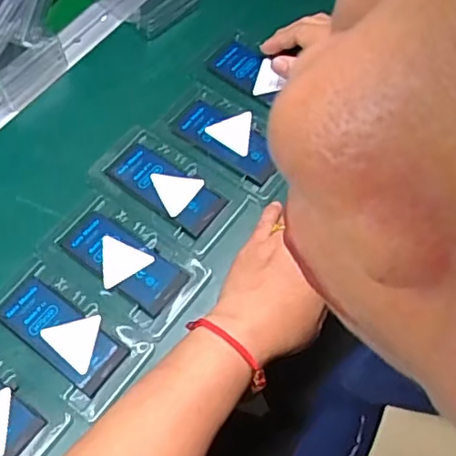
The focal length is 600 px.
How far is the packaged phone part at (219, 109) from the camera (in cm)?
53.7
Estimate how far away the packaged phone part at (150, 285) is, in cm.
47.6
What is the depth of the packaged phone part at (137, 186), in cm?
51.0
